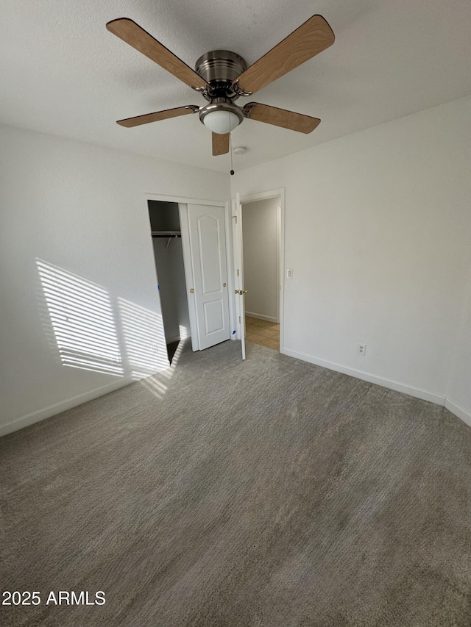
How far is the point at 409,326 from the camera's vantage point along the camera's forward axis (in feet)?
7.92

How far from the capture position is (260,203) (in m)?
4.63

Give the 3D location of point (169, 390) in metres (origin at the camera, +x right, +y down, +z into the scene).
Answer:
(-0.73, 0.86, 2.81)

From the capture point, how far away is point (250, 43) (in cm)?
129

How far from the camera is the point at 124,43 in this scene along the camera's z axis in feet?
4.11

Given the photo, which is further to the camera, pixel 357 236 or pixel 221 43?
pixel 357 236

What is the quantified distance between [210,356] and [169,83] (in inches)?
114

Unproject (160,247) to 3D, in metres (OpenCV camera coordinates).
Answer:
(-1.15, -1.02, 3.90)

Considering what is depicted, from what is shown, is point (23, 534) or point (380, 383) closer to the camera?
point (23, 534)

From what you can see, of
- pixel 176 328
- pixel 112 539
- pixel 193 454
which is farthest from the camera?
pixel 176 328

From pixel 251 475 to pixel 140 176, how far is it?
3.03 meters

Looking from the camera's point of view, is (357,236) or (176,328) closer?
(357,236)

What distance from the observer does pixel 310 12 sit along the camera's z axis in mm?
1138

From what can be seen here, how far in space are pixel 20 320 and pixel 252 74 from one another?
2.48m

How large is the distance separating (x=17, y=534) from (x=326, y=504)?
179cm

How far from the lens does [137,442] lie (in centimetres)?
207

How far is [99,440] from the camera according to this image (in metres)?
2.11

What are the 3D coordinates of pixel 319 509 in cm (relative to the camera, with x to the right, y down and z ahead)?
(50, 117, 150)

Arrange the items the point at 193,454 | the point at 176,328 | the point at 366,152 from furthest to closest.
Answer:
1. the point at 176,328
2. the point at 366,152
3. the point at 193,454

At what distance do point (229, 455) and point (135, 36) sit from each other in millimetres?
2327

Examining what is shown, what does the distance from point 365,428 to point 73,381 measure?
9.13 ft

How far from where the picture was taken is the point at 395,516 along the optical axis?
57.0 inches

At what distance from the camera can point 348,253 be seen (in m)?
2.69
